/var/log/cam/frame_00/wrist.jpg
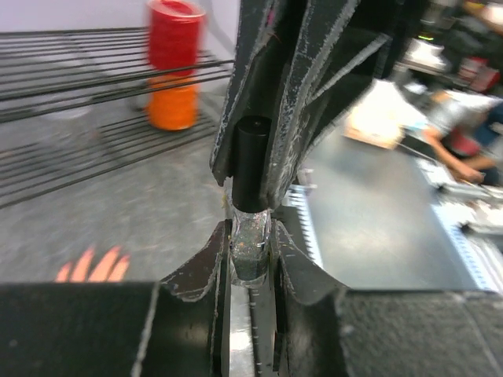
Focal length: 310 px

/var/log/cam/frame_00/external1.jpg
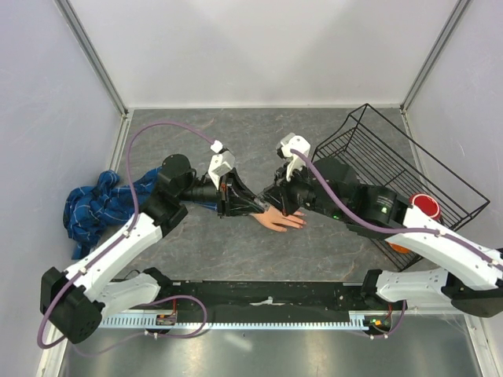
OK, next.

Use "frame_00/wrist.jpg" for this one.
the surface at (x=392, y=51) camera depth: 123 millimeters
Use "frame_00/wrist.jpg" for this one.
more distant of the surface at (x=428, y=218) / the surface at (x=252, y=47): the surface at (x=428, y=218)
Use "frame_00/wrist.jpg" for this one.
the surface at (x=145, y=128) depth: 576 millimeters
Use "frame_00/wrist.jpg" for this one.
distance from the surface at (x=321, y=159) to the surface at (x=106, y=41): 525 millimeters
